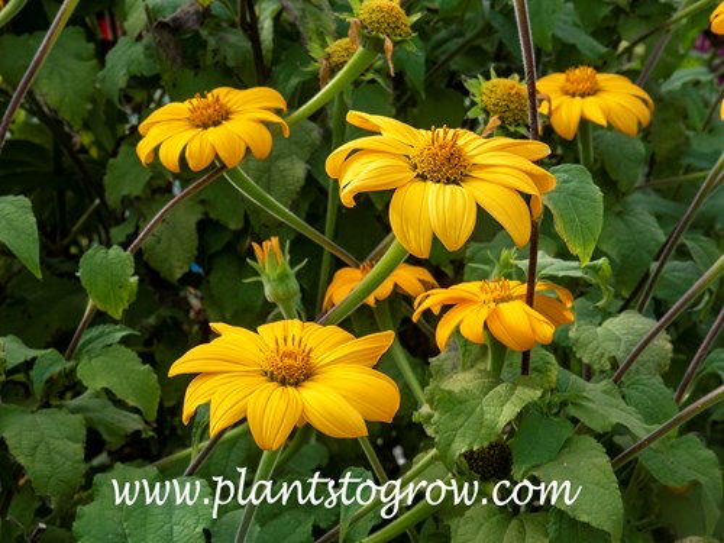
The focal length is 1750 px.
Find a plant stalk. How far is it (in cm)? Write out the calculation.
Location: (284, 213)
Edges: (225, 171), (358, 265)
Apparent size = sqrt((358 - 225)^2 + (265 - 171)^2) = 163 px
Physical size ≈ 6.0 cm
Depth = focal length * physical size / apparent size = 1750 * 6.0 / 163 = 64.4 cm
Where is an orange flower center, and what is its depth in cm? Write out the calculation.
Location: (440, 158)
Edges: (432, 181), (455, 129)
Apparent size = sqrt((455 - 432)^2 + (181 - 129)^2) = 57 px
Physical size ≈ 1.8 cm
Depth = focal length * physical size / apparent size = 1750 * 1.8 / 57 = 55.3 cm
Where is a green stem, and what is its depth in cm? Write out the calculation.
Location: (332, 193)
Edges: (320, 309), (341, 94)
Apparent size = sqrt((341 - 320)^2 + (309 - 94)^2) = 216 px
Physical size ≈ 8.6 cm
Depth = focal length * physical size / apparent size = 1750 * 8.6 / 216 = 69.7 cm
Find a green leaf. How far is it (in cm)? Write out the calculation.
Location: (474, 410)
Edges: (432, 435), (540, 388)
Apparent size = sqrt((540 - 432)^2 + (435 - 388)^2) = 118 px
Physical size ≈ 3.8 cm
Depth = focal length * physical size / apparent size = 1750 * 3.8 / 118 = 56.4 cm
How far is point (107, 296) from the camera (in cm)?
63.5
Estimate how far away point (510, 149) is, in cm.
56.1
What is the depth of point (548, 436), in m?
0.562
